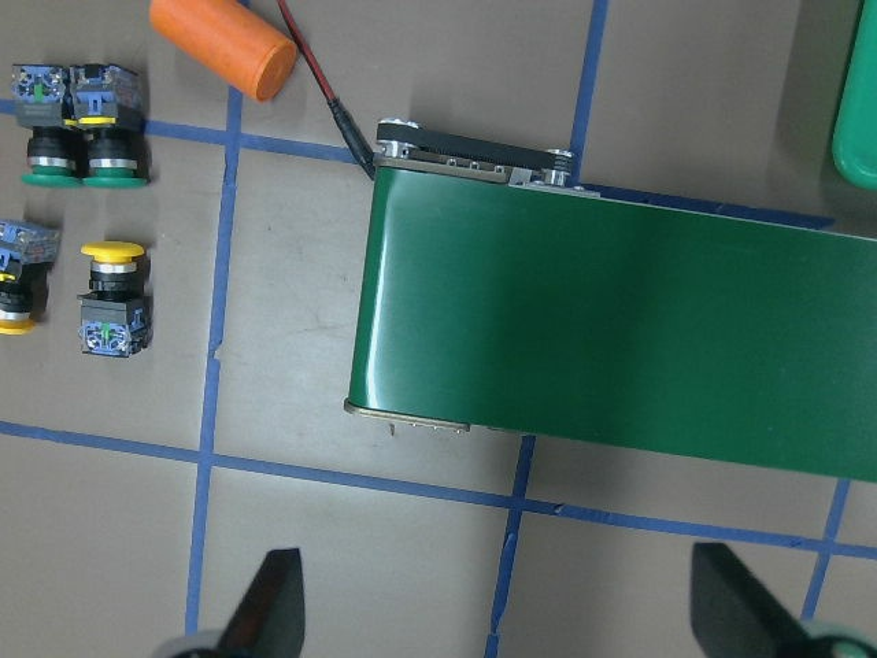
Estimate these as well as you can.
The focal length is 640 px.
Q: Side of the plain orange cylinder with respect to the end effector: left or right?
A: In the photo, the plain orange cylinder is found to the left of the gripper.
Q: Which horizontal and vertical shift centers the end effector on the yellow cap at pixel (104, 252)? No need to be exact.
A: The horizontal and vertical correction to target the yellow cap at pixel (104, 252) is 10 inches to the left and 3 inches up.
Q: Checking: how far is the yellow cap at pixel (104, 252) from my camera right now? No need to be exact.
A: From the lens, the yellow cap at pixel (104, 252) is about 17 inches away.
Q: how far do the fingers have to go forward to get to the plain orange cylinder
No need to be exact.
A: The approach depth from the fingertips to the plain orange cylinder is about 10 inches.
Q: Q: Based on the wrist camera image, which vertical direction must the end effector shift to point directly at the plain orange cylinder?
A: For the fingers to point right at the plain orange cylinder, the wrist-cam view says move up.
